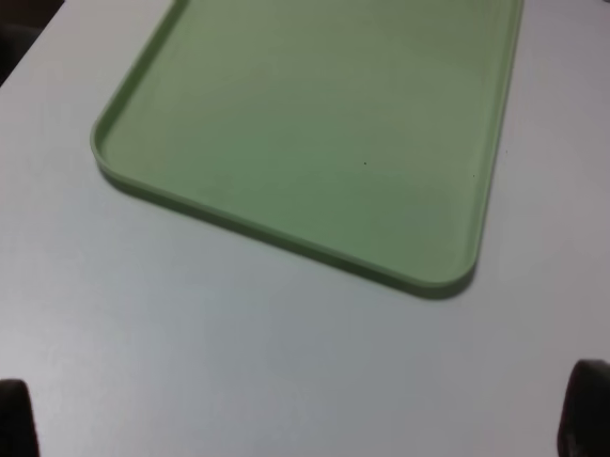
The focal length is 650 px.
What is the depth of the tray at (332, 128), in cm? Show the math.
Physical span ≈ 26.4 cm
Edge pixels: (122, 85), (496, 153)
Span in the image = √((496 - 122)² + (153 - 85)²) = 380 px
Distance = focal length × physical span / span in the image = 650 × 26.4 / 380 = 45.2 cm
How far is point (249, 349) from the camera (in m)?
0.370
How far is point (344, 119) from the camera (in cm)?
46.5
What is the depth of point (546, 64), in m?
0.522
